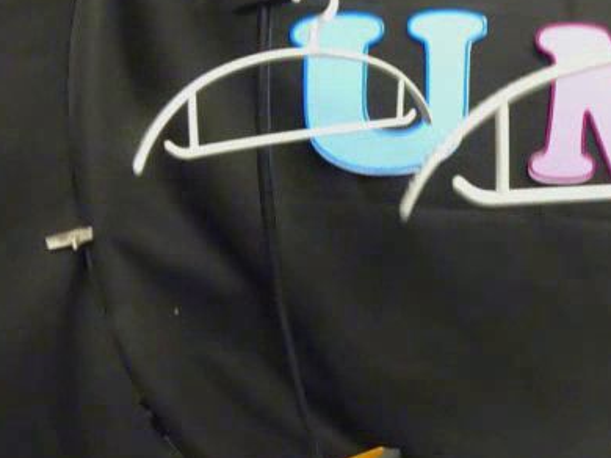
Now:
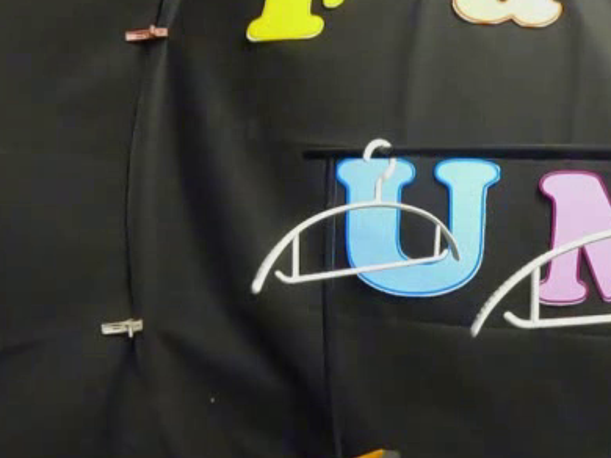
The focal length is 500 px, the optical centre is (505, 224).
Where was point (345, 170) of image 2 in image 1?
[300, 31]
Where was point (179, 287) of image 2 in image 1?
[130, 187]
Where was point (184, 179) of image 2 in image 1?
[130, 69]
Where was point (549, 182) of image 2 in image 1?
[546, 36]
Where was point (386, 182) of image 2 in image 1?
[348, 40]
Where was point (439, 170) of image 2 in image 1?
[413, 24]
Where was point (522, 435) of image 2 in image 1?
[515, 343]
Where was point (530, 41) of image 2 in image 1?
out of view
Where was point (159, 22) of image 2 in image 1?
out of view
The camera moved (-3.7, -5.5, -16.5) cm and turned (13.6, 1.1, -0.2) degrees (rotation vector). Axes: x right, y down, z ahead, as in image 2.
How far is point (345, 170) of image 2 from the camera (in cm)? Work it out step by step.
In image 1: (300, 31)
Lens distortion: too large to triangulate
Depth by eye ≈ 96.4 cm
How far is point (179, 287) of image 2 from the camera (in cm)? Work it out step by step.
In image 1: (130, 187)
Lens distortion: too large to triangulate
Depth by eye ≈ 94.9 cm
